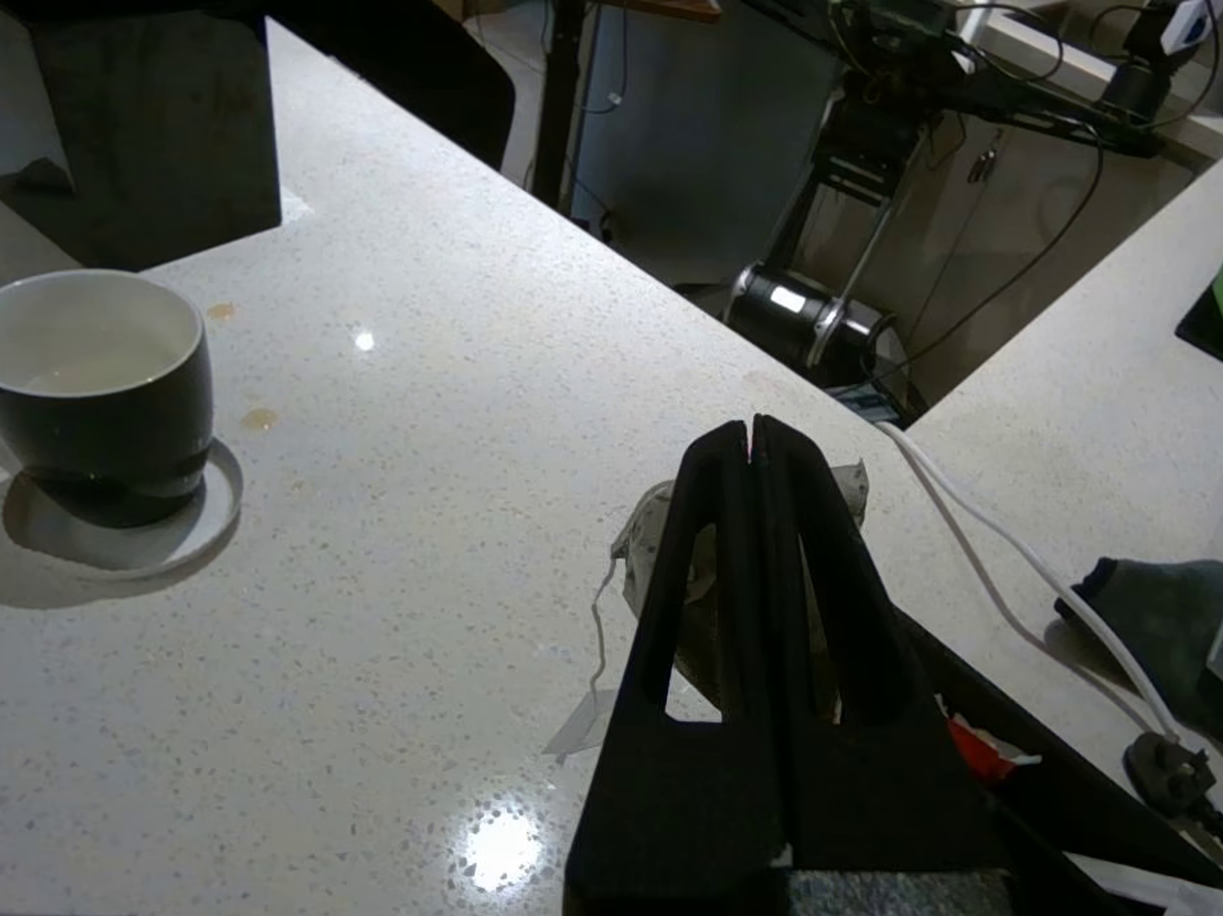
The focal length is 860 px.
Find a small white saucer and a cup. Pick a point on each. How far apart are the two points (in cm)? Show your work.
Small white saucer: at (123, 555), depth ≈ 40.6 cm
Cup: at (82, 351), depth ≈ 38.8 cm
Offset in the image plane ≈ 9.4 cm
Depth offset = 40.6 − 38.8 = 1.8 cm
Straight-line distance = √(offset in the image plane² + depth offset²) = √(9.4² + 1.8²) = 9.6 cm
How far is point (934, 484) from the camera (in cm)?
58.3
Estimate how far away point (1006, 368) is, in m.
0.709
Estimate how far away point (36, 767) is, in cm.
33.3
